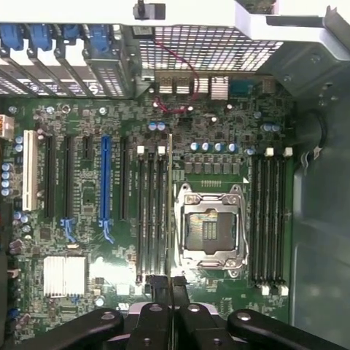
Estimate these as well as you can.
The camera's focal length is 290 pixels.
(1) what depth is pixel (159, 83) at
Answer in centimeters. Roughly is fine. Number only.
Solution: 31
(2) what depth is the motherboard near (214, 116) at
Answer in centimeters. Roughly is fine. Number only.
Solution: 32
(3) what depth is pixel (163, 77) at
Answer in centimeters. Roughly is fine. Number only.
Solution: 29
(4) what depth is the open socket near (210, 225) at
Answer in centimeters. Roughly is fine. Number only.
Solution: 32
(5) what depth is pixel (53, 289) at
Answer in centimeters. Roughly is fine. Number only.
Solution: 30
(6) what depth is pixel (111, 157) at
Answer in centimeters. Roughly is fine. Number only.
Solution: 31
